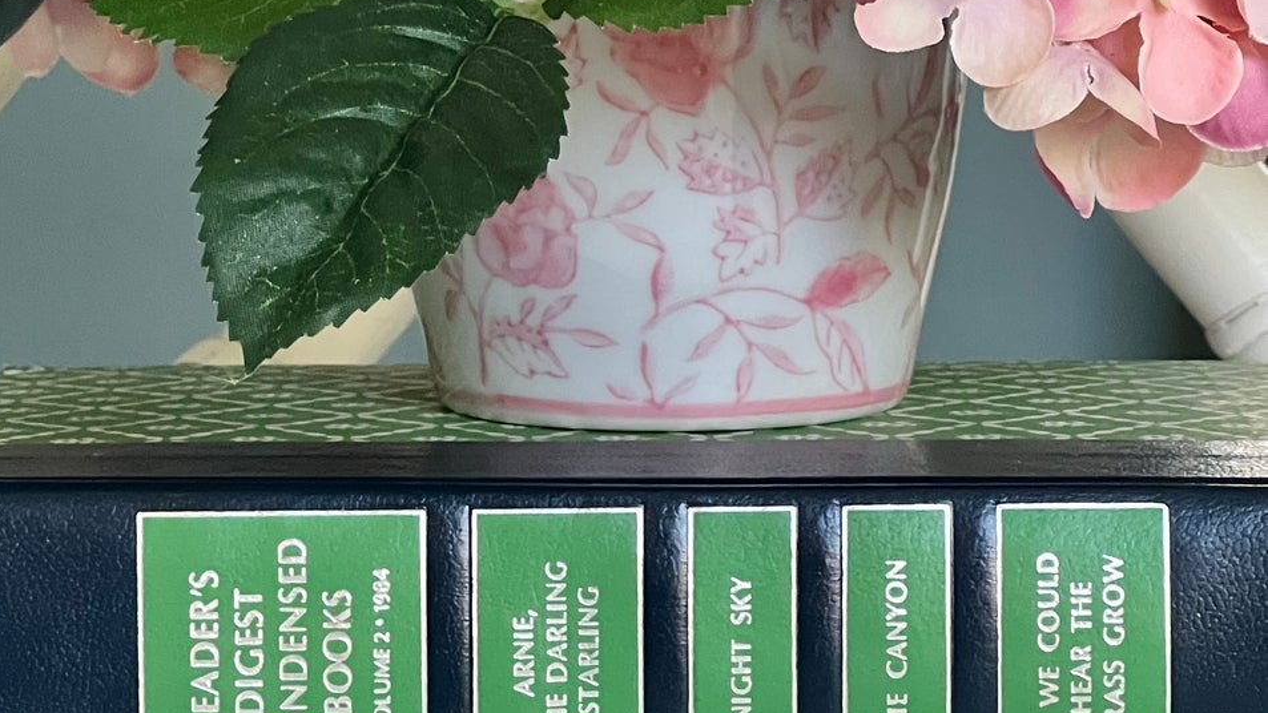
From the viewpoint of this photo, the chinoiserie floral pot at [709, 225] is 527 millimeters away.
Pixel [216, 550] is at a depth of 494 millimeters.
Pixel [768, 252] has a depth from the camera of 529 millimeters.
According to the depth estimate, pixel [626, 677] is 493 millimeters from the camera.
